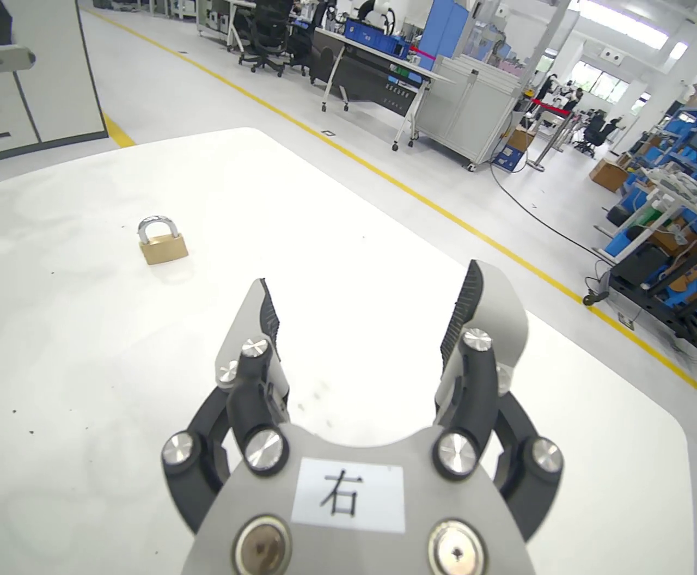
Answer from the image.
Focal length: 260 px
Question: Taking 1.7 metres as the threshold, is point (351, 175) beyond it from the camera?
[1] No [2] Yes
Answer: 2

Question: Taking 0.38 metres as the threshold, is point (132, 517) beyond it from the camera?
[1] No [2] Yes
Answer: 1

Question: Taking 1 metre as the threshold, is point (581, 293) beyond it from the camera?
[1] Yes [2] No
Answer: 1

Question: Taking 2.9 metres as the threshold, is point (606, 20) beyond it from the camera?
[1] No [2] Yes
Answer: 2

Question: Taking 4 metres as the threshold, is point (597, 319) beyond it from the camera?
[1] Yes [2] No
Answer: 2

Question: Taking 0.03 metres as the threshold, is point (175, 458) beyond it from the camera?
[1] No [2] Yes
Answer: 2

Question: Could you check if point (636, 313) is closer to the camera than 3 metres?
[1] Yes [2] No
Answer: 1

